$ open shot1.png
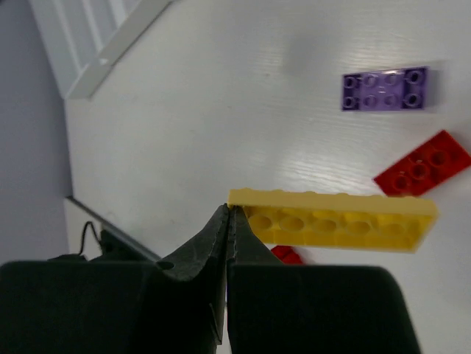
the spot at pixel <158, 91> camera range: 43.1 cm
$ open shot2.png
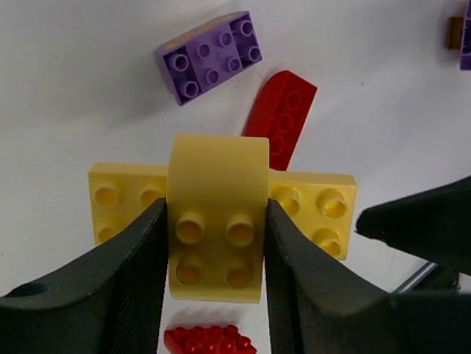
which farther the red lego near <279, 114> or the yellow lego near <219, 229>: the red lego
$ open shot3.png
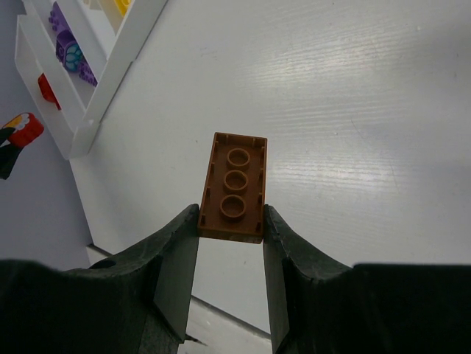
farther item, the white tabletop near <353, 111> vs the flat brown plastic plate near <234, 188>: the white tabletop
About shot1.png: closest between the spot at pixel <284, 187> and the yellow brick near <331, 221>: the yellow brick near <331, 221>
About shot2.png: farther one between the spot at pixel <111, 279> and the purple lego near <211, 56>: the purple lego near <211, 56>
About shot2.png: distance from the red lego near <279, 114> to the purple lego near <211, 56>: 6.5 cm
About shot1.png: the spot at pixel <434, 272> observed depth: 24.6 cm
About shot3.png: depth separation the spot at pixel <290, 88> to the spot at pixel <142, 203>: 25.6 cm
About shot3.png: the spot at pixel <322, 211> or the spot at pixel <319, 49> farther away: the spot at pixel <322, 211>
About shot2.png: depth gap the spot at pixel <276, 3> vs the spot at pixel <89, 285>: 20.6 cm
